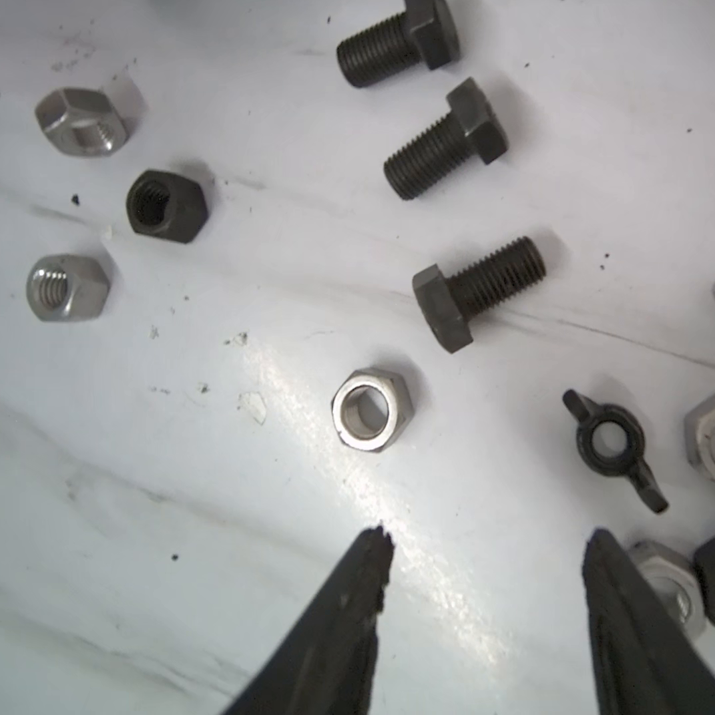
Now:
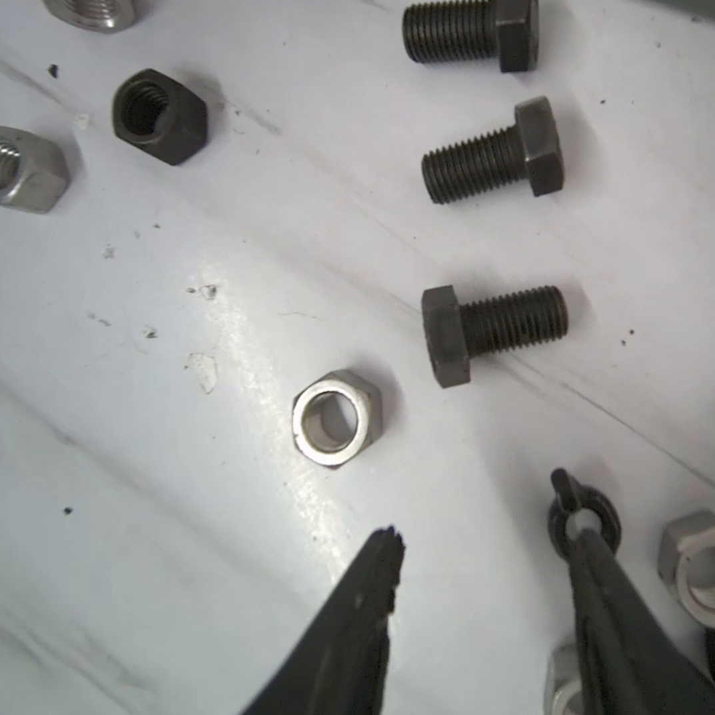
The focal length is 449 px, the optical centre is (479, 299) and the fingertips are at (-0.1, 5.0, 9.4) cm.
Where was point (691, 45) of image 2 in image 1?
out of view
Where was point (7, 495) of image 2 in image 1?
[125, 558]
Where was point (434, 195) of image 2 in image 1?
[403, 194]
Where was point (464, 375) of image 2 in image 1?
[465, 336]
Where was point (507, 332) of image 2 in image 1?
[491, 288]
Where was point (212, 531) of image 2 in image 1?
[295, 539]
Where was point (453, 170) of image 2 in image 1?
[411, 166]
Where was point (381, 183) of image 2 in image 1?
[357, 200]
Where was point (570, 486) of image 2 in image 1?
[583, 404]
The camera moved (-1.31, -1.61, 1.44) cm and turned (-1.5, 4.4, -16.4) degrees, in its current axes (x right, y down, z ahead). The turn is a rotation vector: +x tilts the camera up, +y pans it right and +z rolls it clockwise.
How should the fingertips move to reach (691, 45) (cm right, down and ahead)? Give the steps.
In image 1: out of view, so can't triangulate
Depth by eye: about 14.3 cm
Right of the camera: about 6.8 cm
Down from the camera: about -7.6 cm
Offset = (right, down, depth) - fingertips = (6.8, -7.6, 14.3) - (-0.1, 5.0, 9.4) = (6.9, -12.6, 4.9) cm
Would the fingertips close on that exact spot? no
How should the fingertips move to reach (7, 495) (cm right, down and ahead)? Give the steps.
In image 1: (125, 558)
Lens distortion: small, but non-square pixels can throw off triangulation
Depth by eye: about 15.0 cm
Right of the camera: about -15.8 cm
Down from the camera: about 6.2 cm
Offset = (right, down, depth) - fingertips = (-15.8, 6.2, 15.0) - (-0.1, 5.0, 9.4) = (-15.7, 1.2, 5.6) cm
Would the fingertips close on that exact spot? no
